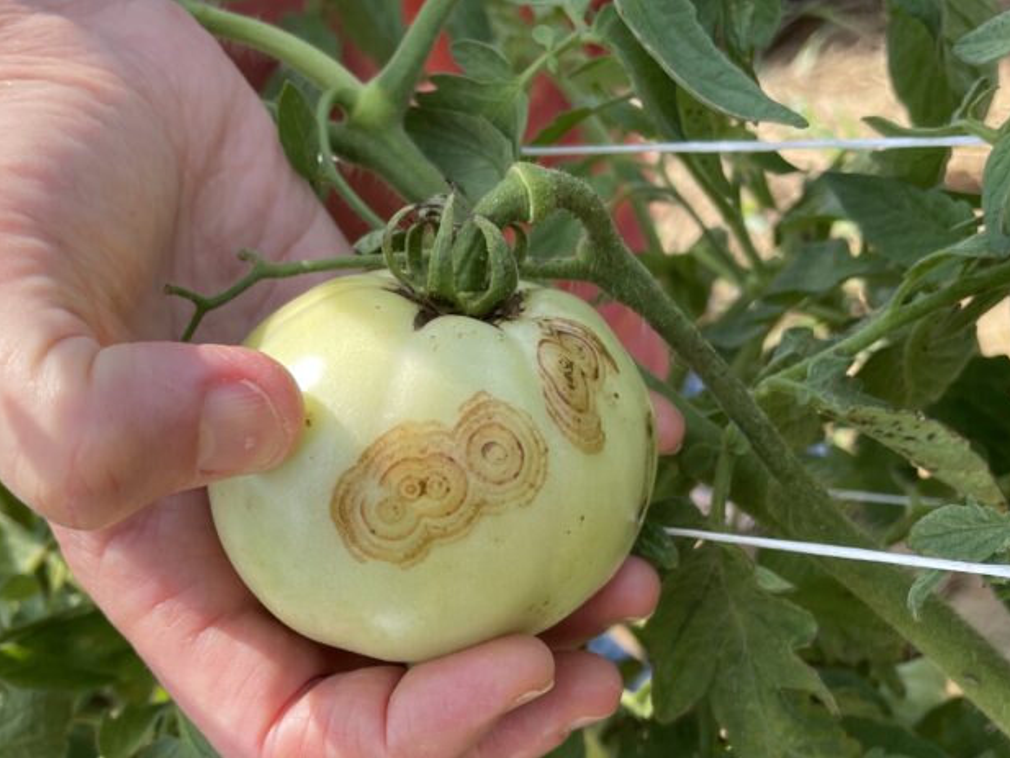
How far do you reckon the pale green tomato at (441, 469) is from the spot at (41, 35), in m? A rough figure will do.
0.16 m

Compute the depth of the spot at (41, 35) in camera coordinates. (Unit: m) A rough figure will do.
0.46 m

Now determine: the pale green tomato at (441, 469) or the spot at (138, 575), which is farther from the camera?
the spot at (138, 575)

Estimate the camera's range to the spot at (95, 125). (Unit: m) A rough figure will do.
0.44 m

